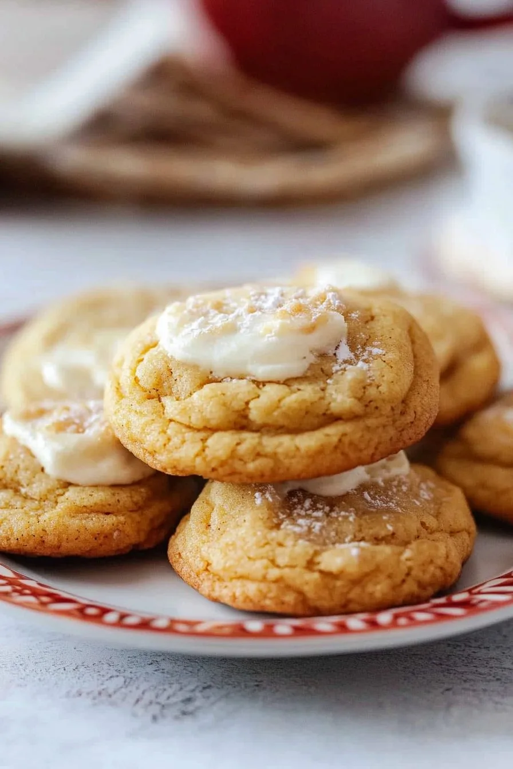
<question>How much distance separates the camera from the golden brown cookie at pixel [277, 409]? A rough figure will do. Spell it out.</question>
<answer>thirty centimetres</answer>
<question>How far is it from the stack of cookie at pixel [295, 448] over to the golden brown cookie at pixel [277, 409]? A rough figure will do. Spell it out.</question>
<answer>one centimetre</answer>
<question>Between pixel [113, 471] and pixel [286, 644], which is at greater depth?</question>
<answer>pixel [113, 471]</answer>
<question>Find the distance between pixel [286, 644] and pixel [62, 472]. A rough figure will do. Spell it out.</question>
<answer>eight centimetres</answer>
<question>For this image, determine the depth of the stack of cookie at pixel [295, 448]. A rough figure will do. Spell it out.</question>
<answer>twenty-nine centimetres</answer>
